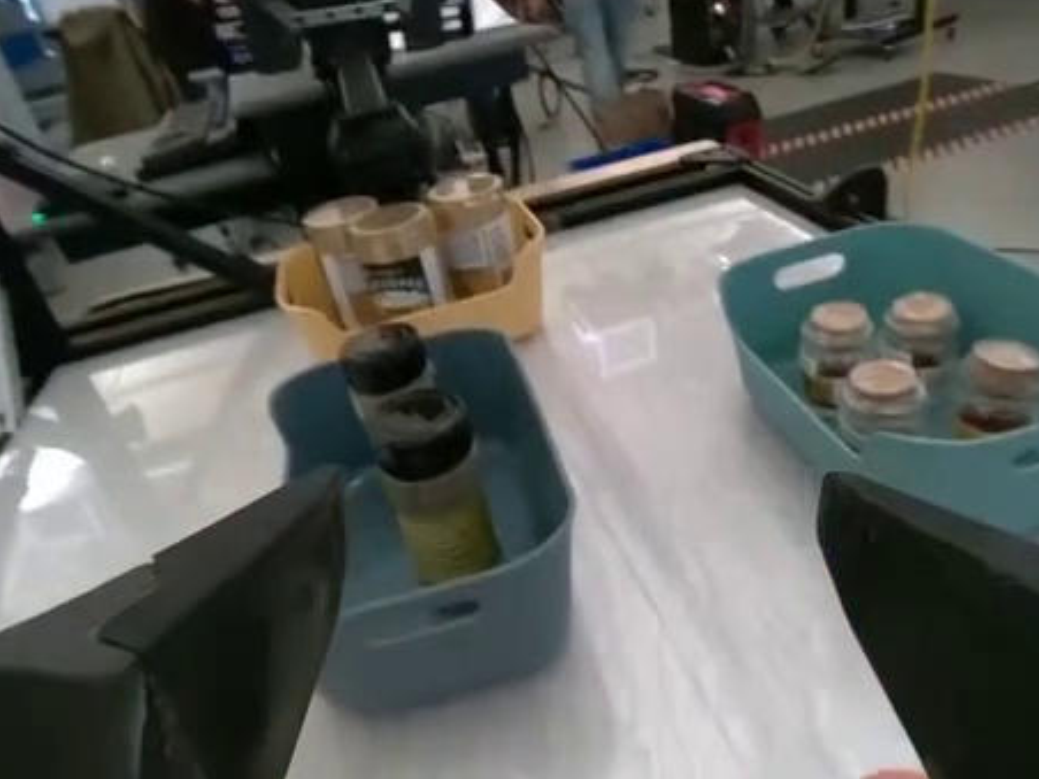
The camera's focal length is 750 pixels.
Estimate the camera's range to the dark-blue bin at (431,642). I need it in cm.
30.3 centimeters.
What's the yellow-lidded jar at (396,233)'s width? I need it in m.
0.059 meters.
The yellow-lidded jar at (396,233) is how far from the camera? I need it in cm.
54.3 centimeters.
